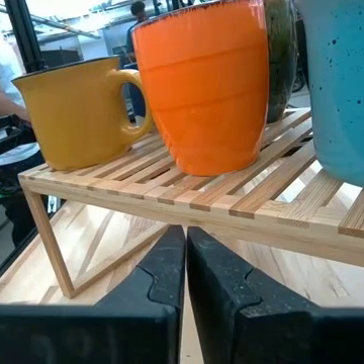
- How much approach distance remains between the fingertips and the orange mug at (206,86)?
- About 119 mm.
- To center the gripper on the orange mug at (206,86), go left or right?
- Right.
